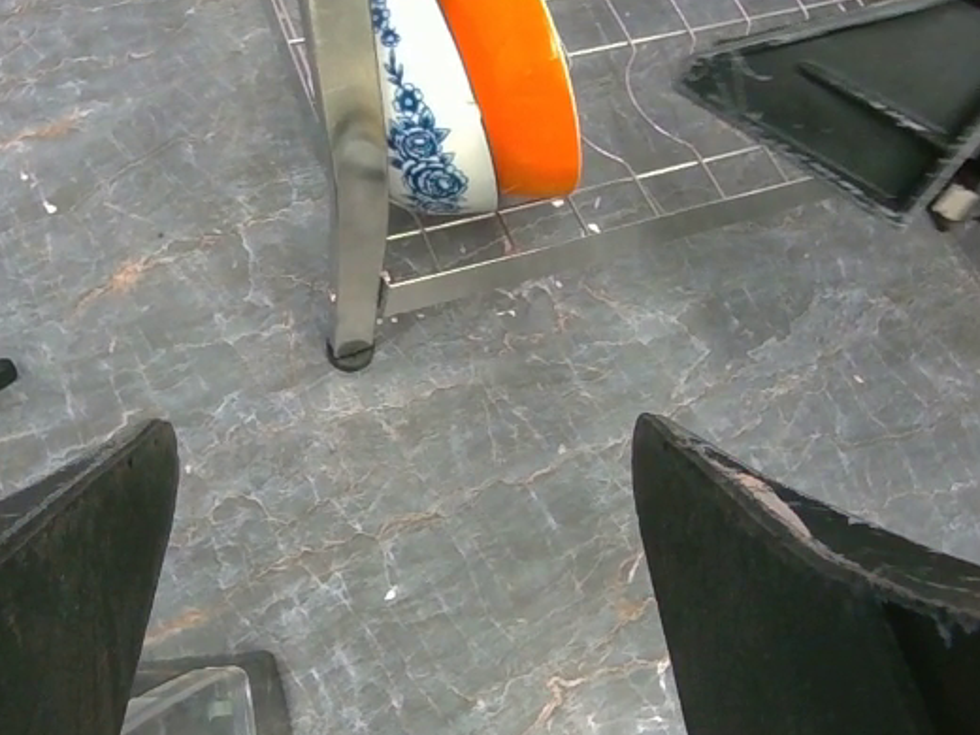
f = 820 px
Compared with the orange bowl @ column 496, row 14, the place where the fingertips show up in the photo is lower.
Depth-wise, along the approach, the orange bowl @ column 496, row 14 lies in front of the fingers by 214 millimeters.
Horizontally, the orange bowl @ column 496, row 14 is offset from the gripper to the right.
